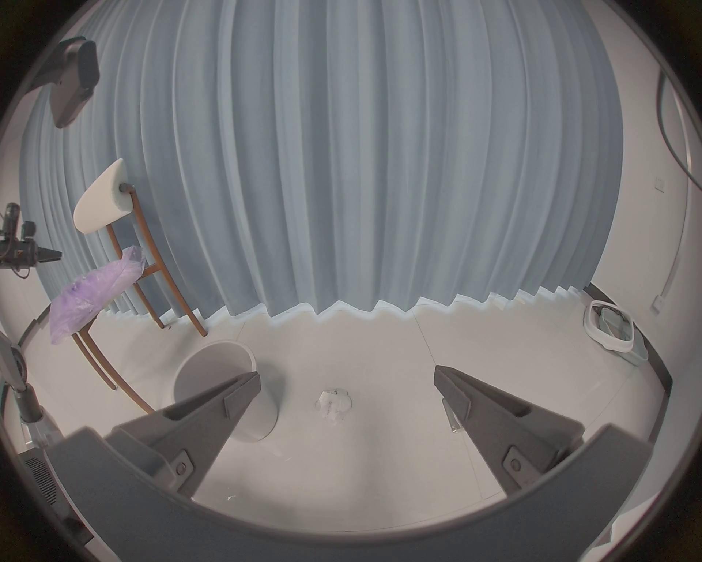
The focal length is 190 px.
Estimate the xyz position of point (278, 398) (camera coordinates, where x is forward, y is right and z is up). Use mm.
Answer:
(528, -229, -371)

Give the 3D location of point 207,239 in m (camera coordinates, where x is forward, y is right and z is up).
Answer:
(0.609, -0.540, 0.161)

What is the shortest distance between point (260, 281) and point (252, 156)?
454mm

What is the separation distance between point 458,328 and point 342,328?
0.484m

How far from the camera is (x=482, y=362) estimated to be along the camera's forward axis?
569 millimetres

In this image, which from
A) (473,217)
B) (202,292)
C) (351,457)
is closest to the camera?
(351,457)

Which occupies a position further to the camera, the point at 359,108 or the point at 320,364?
the point at 320,364

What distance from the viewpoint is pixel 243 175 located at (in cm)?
49.5

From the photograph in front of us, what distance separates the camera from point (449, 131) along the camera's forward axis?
44.1 cm

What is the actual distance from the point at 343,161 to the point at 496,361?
87.0 cm

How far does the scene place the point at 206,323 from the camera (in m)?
0.787

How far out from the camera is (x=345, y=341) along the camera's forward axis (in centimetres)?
71.1

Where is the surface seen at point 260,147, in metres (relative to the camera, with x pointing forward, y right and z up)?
(0.487, -0.280, 0.423)

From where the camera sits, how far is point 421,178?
1.714 feet

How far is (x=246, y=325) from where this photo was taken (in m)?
0.788

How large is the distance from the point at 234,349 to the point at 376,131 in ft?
2.335

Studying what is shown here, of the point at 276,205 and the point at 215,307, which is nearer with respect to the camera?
the point at 276,205

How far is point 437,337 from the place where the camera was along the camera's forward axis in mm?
691

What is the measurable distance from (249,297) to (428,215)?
32.25 inches

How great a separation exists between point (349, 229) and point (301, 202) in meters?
0.188

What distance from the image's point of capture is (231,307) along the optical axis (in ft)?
2.561

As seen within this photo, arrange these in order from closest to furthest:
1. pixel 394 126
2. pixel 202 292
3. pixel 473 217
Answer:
pixel 394 126 → pixel 473 217 → pixel 202 292

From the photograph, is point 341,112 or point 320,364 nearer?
point 341,112
